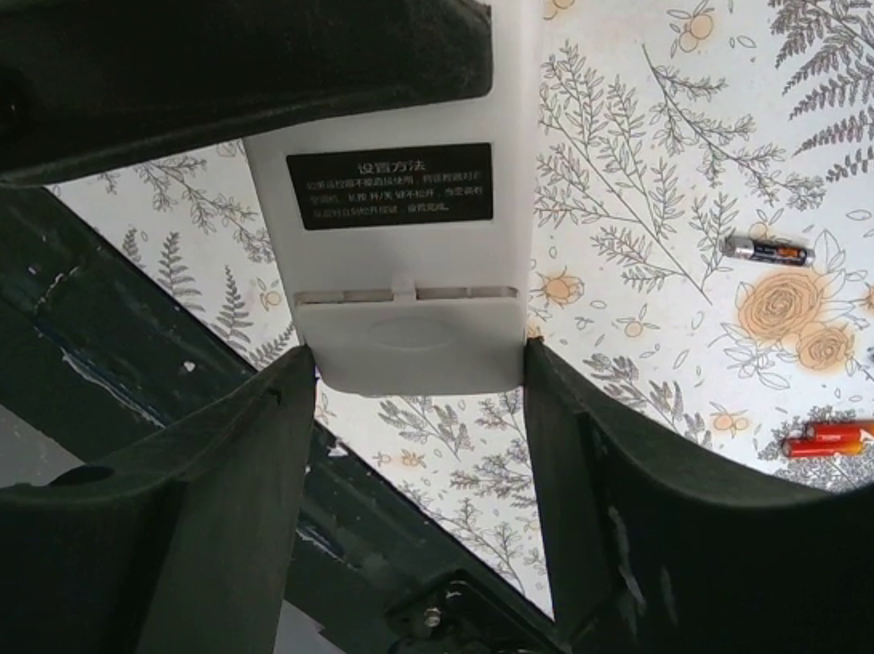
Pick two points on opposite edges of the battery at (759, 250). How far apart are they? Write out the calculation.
Actual size ~ 4.6 cm
Edges: (722, 244), (814, 259)
Size in the image = sqrt((814 - 722)**2 + (259 - 244)**2) = 93 px
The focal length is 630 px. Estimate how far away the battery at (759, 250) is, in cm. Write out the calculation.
Depth = focal length * actual size / size in the image = 630 * 4.6 / 93 = 31.2 cm
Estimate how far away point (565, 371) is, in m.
0.122
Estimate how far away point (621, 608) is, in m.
0.074
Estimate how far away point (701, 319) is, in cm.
32.9
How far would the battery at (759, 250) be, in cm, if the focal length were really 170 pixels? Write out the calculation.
Depth = focal length * actual size / size in the image = 170 * 4.6 / 93 = 8.4 cm
